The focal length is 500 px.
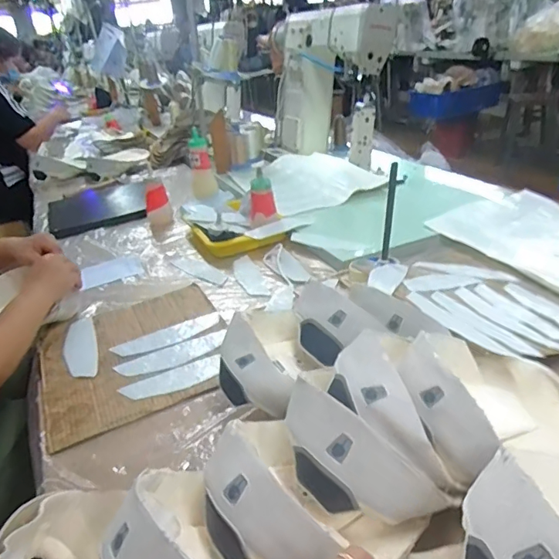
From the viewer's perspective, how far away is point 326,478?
43.3 cm

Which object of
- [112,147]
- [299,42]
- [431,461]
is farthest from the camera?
[112,147]

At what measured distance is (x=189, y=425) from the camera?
0.624 metres

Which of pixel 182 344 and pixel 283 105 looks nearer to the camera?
pixel 182 344

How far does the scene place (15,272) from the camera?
2.932ft

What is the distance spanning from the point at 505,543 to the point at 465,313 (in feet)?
1.311

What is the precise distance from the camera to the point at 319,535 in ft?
1.245

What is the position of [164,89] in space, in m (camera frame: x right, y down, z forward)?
(-0.497, -0.822, 2.164)

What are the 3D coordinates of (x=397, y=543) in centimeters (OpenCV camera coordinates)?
(9.8, 22.0, 41.5)

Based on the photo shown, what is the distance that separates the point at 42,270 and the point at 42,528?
18.87 inches

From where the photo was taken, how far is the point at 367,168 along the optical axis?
133.6 cm

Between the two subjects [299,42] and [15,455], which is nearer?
[15,455]

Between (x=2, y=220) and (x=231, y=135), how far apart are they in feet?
3.634

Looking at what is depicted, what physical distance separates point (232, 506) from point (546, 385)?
40.5cm

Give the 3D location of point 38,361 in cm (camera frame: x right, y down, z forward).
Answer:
(-37.1, 12.7, 76.8)

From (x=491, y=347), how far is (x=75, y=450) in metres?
0.522

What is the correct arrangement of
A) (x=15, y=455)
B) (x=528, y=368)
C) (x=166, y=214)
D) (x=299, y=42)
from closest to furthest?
(x=528, y=368), (x=15, y=455), (x=166, y=214), (x=299, y=42)

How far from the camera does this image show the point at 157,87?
208.1 cm

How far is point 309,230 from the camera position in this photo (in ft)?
3.477

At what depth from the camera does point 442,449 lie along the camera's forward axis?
0.462m

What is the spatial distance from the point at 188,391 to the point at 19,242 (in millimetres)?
485

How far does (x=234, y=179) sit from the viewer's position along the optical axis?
1406 mm

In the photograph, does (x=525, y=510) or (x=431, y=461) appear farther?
(x=431, y=461)
